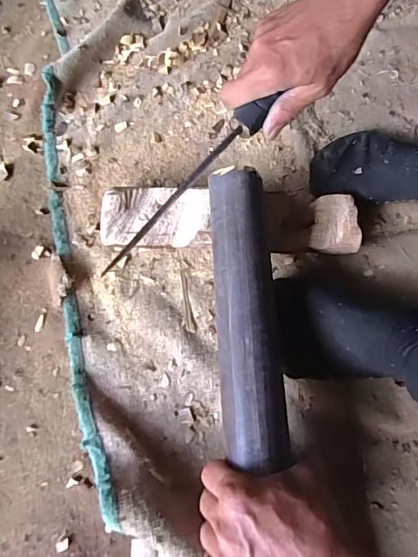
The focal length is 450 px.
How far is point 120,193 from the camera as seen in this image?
528 mm

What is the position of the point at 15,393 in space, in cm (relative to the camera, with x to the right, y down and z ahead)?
(-20.9, 11.2, 55.8)

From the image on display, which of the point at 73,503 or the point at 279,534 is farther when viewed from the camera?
the point at 73,503

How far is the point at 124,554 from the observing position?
52.9 centimetres

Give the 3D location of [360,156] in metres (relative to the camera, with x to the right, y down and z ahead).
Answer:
(0.198, -0.164, 0.550)

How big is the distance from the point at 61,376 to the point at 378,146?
1.553ft

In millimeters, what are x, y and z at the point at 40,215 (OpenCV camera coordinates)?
(-210, -92, 588)

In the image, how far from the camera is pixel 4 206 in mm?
593

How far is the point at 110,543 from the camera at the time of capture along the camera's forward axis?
0.53 metres

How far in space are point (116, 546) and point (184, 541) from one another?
87 mm

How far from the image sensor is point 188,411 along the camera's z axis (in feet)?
1.78

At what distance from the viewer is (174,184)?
1.925ft

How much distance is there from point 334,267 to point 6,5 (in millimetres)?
619

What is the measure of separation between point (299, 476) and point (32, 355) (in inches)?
12.57

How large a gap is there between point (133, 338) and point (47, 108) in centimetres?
32.8

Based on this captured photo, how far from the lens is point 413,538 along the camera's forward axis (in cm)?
51.1

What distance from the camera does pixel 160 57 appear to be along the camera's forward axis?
61.2cm

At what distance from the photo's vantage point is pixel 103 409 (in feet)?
1.76

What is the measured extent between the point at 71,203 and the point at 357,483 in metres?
0.46
